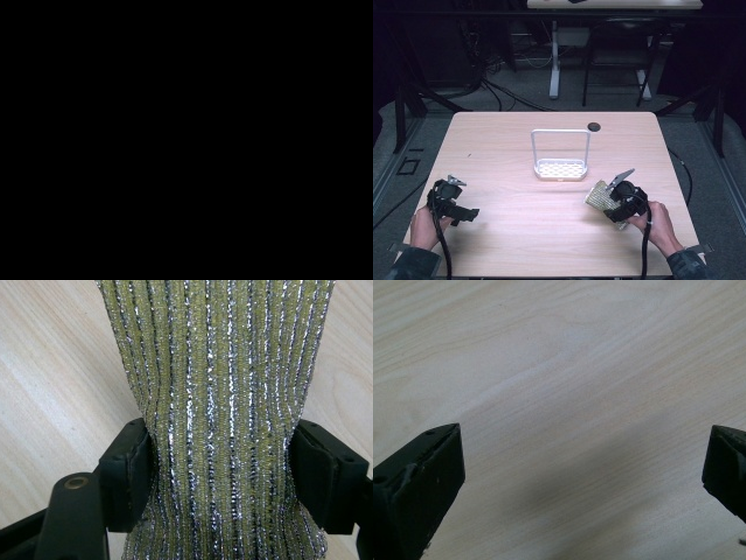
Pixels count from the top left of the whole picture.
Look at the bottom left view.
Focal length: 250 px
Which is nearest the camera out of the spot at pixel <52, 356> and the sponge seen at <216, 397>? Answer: sponge seen at <216, 397>
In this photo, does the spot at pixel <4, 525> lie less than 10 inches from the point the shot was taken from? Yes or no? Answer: yes
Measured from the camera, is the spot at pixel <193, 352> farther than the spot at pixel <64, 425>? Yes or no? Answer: no
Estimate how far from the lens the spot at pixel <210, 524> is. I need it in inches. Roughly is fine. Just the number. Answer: 3
